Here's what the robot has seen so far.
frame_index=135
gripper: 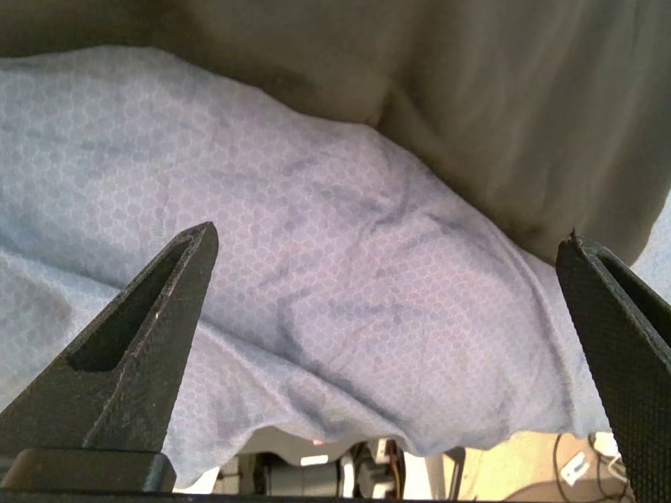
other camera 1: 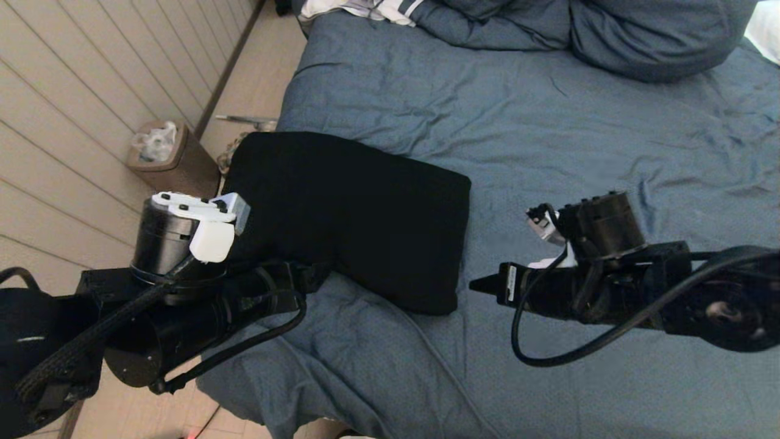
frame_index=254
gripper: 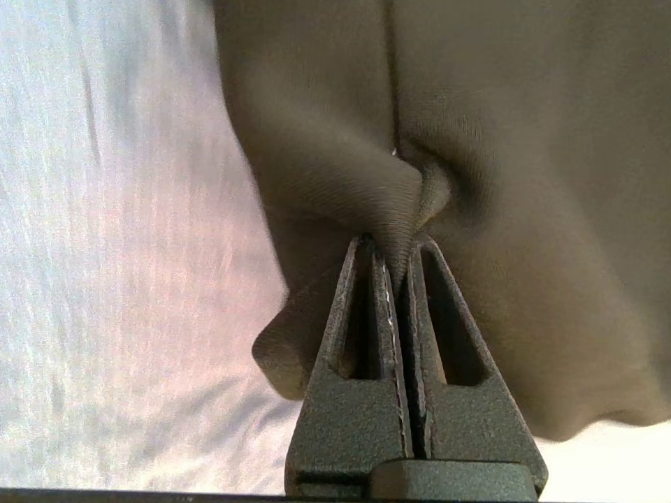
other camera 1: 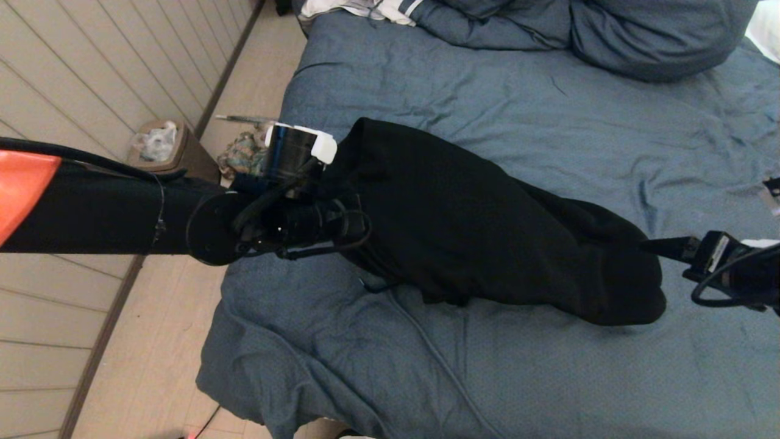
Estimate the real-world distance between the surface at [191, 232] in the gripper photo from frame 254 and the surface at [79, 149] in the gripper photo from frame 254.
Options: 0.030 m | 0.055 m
0.055 m

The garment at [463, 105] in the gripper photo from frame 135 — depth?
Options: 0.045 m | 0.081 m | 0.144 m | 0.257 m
0.257 m

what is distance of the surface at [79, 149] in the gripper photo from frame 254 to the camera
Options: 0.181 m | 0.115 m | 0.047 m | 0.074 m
0.181 m

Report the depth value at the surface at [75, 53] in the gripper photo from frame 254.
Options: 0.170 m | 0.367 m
0.170 m

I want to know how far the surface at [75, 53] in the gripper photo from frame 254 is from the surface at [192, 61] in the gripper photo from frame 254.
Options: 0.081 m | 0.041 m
0.041 m

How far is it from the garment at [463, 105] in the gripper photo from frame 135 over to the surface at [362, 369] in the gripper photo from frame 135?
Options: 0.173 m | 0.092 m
0.173 m

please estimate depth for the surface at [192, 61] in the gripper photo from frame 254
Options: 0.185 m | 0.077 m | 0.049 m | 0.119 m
0.185 m

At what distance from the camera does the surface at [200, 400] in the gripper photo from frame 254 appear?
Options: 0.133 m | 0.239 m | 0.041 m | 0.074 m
0.239 m

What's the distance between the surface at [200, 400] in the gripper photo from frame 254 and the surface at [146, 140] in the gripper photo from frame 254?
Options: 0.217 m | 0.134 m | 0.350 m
0.134 m

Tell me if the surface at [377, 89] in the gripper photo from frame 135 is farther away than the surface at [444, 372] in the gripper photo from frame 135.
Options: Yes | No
No

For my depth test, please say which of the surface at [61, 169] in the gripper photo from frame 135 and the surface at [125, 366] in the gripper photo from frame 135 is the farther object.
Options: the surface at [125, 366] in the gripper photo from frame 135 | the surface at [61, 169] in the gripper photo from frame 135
the surface at [61, 169] in the gripper photo from frame 135

